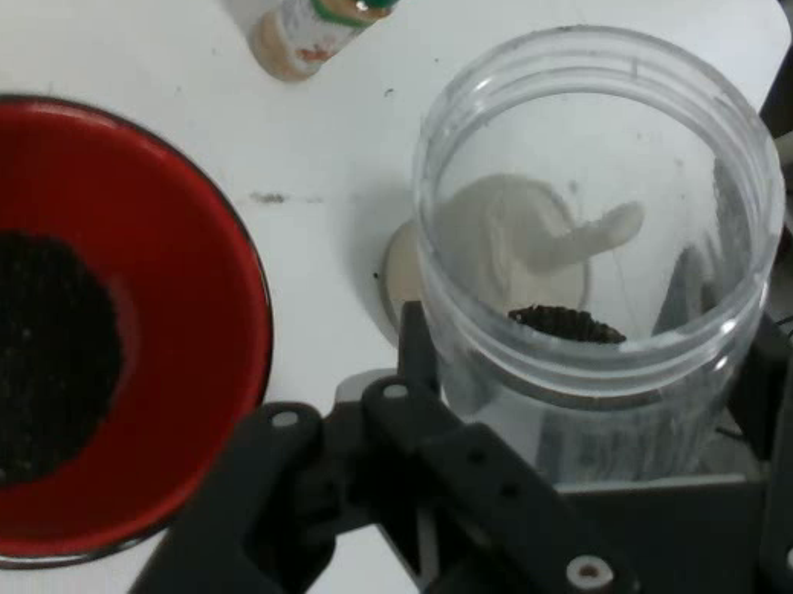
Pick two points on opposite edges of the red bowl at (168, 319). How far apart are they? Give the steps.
Actual size ~ 14.7 cm
Edges: (106, 113), (106, 555)
Apparent size = 555 - 113 = 442 px
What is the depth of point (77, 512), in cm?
29.9
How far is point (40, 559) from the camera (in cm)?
27.0
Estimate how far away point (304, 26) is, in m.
0.424
